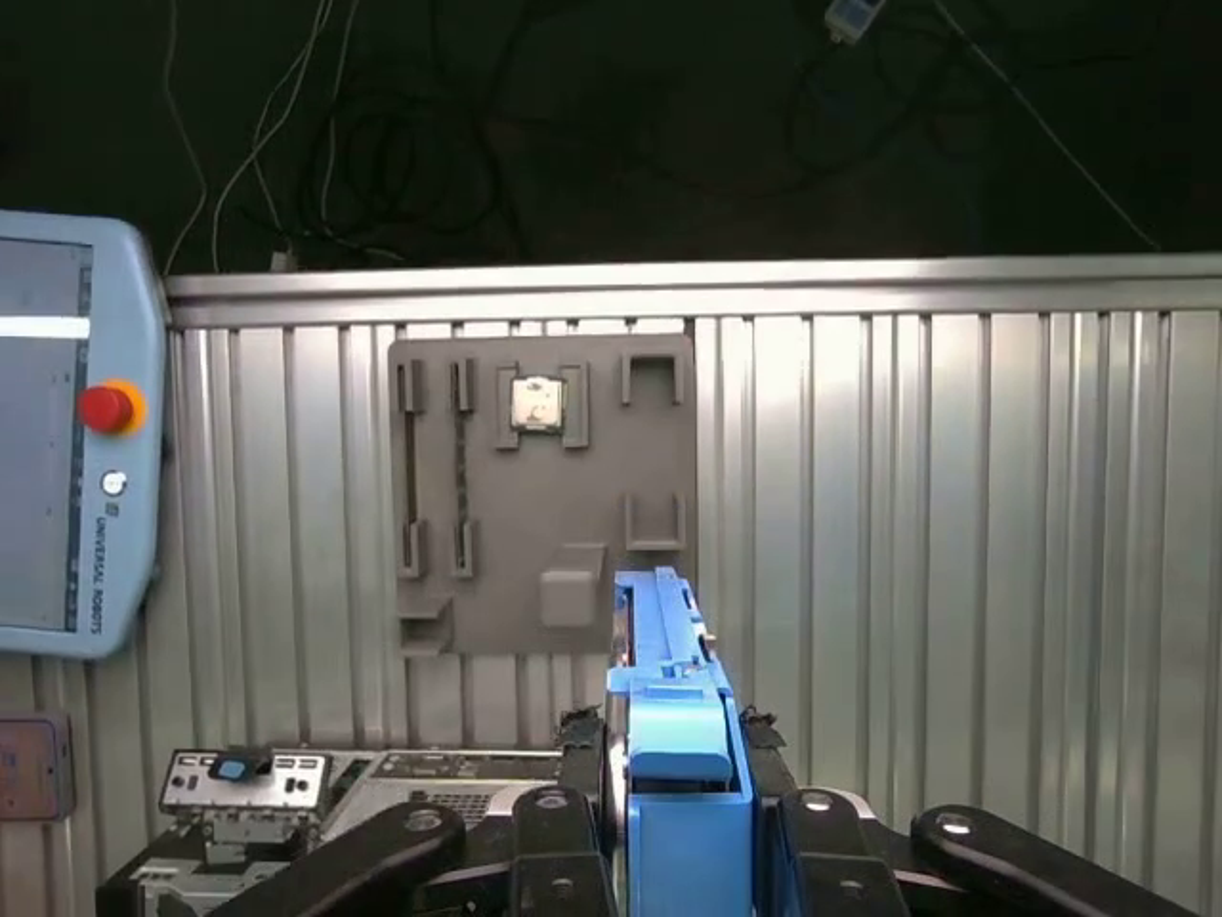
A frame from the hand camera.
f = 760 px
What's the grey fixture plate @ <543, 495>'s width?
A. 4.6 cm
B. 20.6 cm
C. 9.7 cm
B.
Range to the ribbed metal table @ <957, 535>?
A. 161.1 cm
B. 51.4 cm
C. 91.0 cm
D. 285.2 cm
B.
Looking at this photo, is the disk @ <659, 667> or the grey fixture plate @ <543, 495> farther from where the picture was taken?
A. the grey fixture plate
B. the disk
A.
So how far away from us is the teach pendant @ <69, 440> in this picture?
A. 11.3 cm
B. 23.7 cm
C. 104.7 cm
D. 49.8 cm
D.
